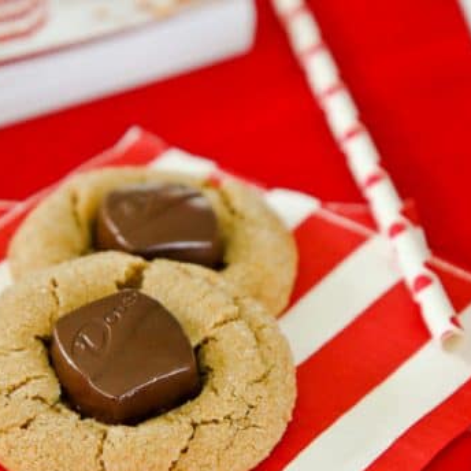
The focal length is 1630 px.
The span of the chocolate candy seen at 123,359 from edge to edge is 2.9 cm.
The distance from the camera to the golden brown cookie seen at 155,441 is 30.2 cm.
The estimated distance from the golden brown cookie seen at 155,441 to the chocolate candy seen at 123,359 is 1.7 cm.
